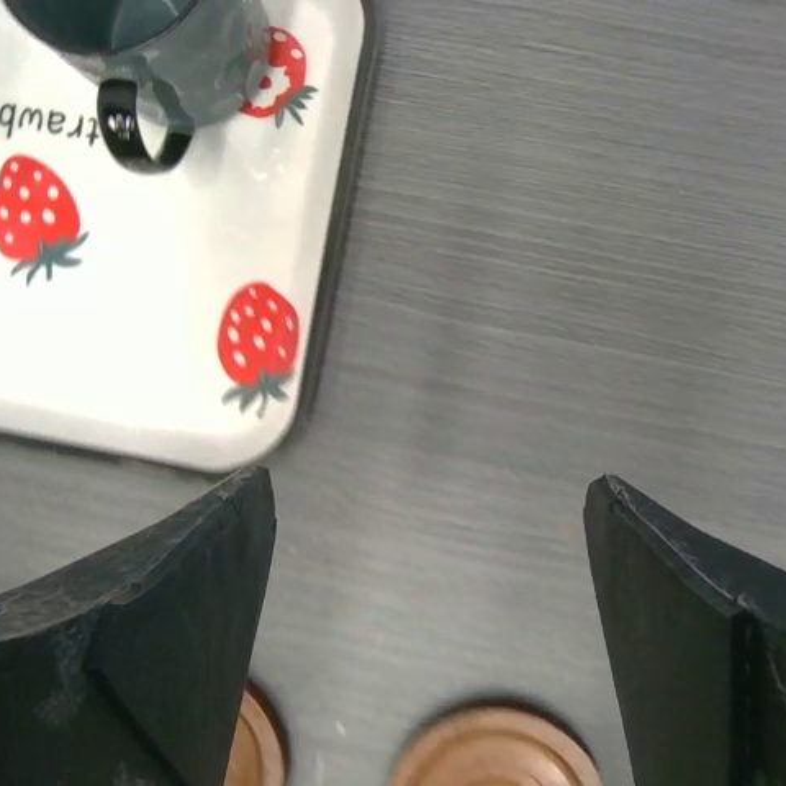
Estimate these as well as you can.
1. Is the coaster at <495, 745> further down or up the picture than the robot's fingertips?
down
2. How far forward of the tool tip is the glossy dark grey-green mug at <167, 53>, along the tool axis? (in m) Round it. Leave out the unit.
0.20
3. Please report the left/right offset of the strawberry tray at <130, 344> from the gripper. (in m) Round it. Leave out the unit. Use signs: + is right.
-0.15
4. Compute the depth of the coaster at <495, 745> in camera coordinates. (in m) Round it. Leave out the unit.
0.34
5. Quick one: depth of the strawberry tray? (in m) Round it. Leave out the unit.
0.35
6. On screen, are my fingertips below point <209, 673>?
no
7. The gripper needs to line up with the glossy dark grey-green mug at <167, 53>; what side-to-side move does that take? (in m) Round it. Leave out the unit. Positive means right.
-0.10
